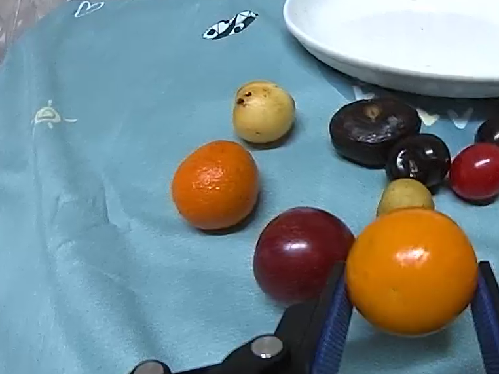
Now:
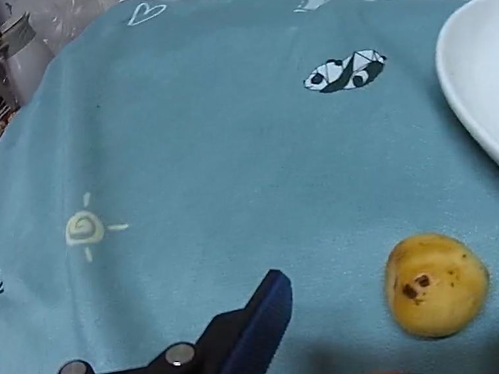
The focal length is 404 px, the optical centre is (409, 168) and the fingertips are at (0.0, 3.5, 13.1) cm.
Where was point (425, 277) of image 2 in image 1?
[249, 92]
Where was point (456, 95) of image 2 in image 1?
[290, 19]
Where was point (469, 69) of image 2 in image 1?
[309, 13]
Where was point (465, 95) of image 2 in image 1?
[301, 25]
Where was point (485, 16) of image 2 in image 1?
out of view
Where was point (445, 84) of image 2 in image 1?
[287, 19]
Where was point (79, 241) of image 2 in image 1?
[44, 120]
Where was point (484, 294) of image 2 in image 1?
[291, 112]
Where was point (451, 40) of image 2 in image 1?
out of view
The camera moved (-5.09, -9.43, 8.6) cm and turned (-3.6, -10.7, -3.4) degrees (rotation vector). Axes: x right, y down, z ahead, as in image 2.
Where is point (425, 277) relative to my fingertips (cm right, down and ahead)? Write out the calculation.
In image 1: (249, 92)
Lens distortion: noticeable, but triangulation still works here
With the camera's turn undone = (249, 92) rotated by (3.6, 10.7, 3.4) degrees = (335, 63)
Parallax in y = 63 - 277 = -214 px
Pixels from centre = 63 - 168 = -105 px
Depth = (focal length · move down - pixels from centre · move ahead) / parallax = (404 · (-9.43) - (-105) · 8.6) / (-214) = (-3809.72 - (-903)) / (-214) = -2906.72 / (-214) = 13.6 cm
Right of the camera = (x - centre x) · depth / focal length = (425 - 409) · 13.6 / 404 = 0.5 cm
Down from the camera = (y - centre y) · depth / focal length = (277 - 168) · 13.6 / 404 = 3.7 cm
From the fingertips = (right, down, depth) - fingertips = (0.5, 3.7, 13.6) - (0.0, 3.5, 13.1) = (0.5, 0.2, 0.5) cm
Would closing now pinch that exact spot? yes
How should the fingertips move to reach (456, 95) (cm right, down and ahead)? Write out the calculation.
In image 1: (290, 19)
Lens distortion: too large to triangulate
Estimated depth ≈ 18.4 cm
Right of the camera = (x - centre x) · depth / focal length = (456 - 409) · 18.4 / 404 = 2.1 cm
Down from the camera = (y - centre y) · depth / focal length = (95 - 168) · 18.4 / 404 = -3.3 cm
From the fingertips = (right, down, depth) - fingertips = (2.1, -3.3, 18.4) - (0.0, 3.5, 13.1) = (2.1, -6.8, 5.3) cm
Would closing now pinch that exact spot? no
